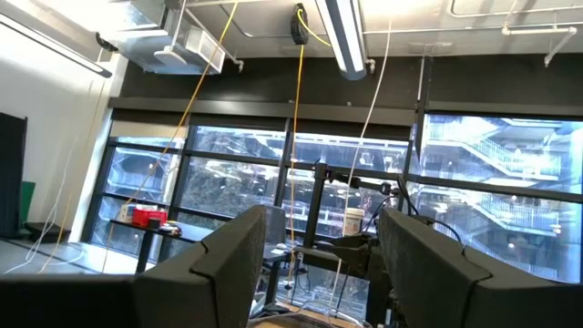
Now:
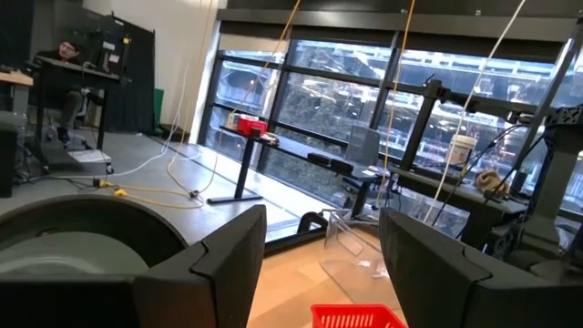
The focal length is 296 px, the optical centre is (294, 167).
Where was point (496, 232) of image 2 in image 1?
[393, 297]
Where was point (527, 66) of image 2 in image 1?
[393, 142]
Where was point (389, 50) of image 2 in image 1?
[284, 133]
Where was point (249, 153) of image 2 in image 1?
[147, 246]
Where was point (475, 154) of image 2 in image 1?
[365, 223]
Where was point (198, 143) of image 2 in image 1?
[81, 241]
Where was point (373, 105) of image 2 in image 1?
[276, 182]
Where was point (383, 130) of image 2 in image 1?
[289, 203]
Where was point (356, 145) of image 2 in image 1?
hidden
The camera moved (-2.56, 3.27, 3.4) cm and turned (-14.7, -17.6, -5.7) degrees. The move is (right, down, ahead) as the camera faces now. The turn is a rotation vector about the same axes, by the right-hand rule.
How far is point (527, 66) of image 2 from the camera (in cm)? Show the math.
Match in image 1: (393, 142)
Lens distortion: small
Without the rotation = (393, 142) rotated by (14.7, 17.6, 5.7) degrees = (527, 67)
Parallax in y = 67 - 66 = 1 px, too small to triangulate
Estimated depth ≈ 266.9 cm
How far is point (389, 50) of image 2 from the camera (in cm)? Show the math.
Match in image 1: (284, 133)
Lens distortion: small
Without the rotation = (284, 133) rotated by (14.7, 17.6, 5.7) degrees = (388, 52)
Parallax in y = 52 - 50 = 2 px, too small to triangulate
Estimated depth ≈ 343.6 cm
